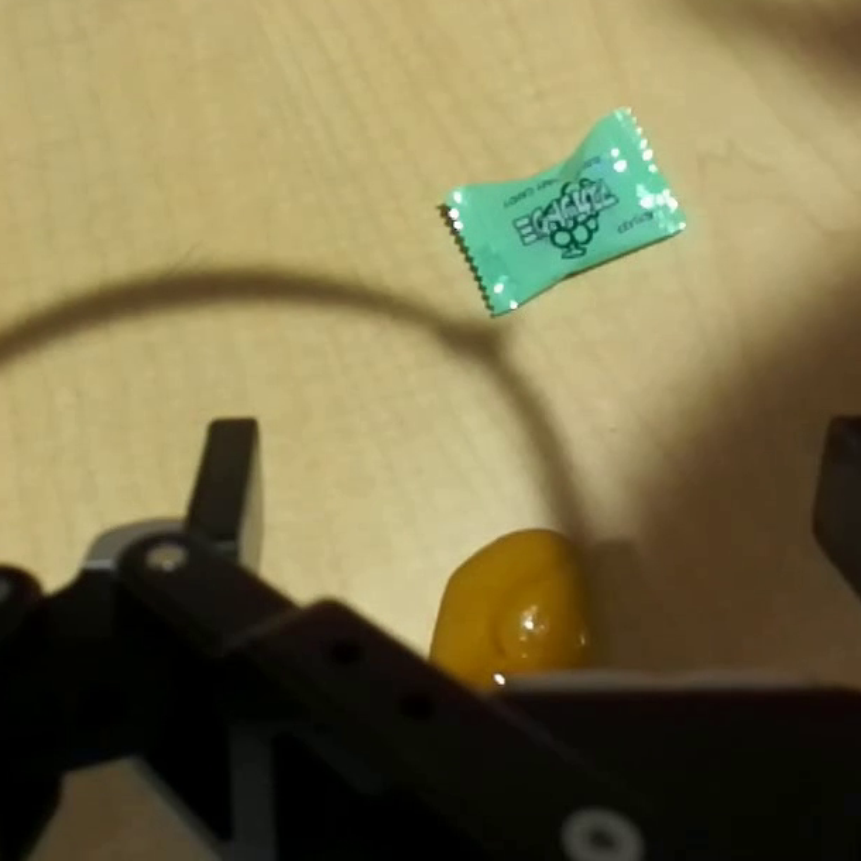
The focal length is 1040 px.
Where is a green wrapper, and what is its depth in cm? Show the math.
Position in the image: (565, 215)
Opposite edges: (466, 260), (658, 167)
Apparent size = √((658 - 466)² + (260 - 167)²) = 213 px
Real size ≈ 5.7 cm
Depth = focal length · real size / apparent size = 1040 · 5.7 / 213 = 27.8 cm
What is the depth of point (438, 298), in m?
0.280
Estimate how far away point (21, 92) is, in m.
0.315
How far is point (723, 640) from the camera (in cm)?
24.4
